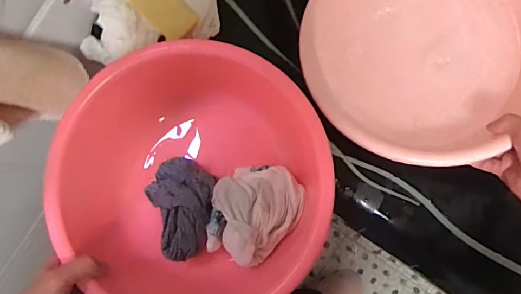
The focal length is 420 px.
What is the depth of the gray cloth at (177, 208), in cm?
51.6
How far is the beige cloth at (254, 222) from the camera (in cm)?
48.9
